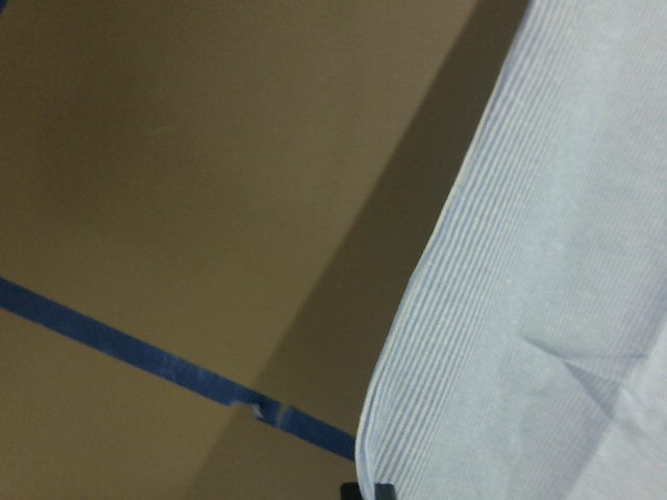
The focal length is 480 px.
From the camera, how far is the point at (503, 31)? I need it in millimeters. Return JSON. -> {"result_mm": 177}
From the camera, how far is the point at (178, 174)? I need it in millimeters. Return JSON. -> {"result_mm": 166}
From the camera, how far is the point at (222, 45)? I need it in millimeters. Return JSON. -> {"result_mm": 164}
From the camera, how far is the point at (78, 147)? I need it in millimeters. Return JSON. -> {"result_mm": 160}
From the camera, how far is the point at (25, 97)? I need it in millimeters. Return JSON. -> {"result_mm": 156}
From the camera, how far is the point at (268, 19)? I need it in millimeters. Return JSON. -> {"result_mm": 165}
